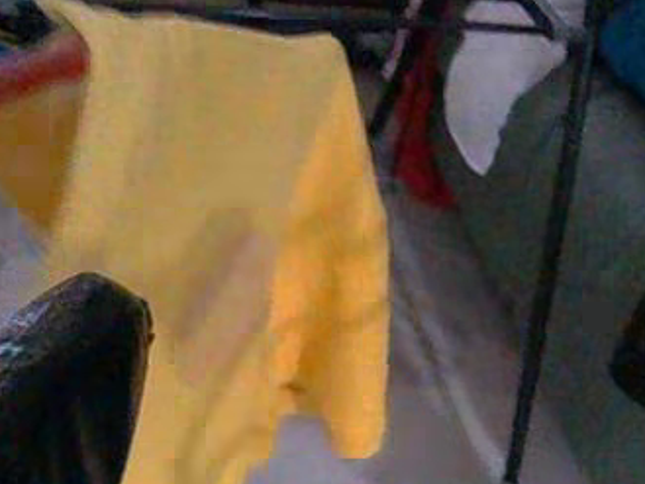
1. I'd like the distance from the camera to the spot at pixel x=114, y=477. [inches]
It's roughly 3.4 inches from the lens.
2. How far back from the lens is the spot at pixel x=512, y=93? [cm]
94.8 centimetres from the camera.
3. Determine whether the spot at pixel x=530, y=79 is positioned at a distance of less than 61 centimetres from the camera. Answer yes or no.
No.
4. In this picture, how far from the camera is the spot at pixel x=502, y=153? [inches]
I'd estimate 38.4 inches.
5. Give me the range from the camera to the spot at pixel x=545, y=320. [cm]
The camera is 82.5 centimetres from the spot at pixel x=545, y=320.
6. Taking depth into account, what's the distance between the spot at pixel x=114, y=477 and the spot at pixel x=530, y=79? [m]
0.911 metres
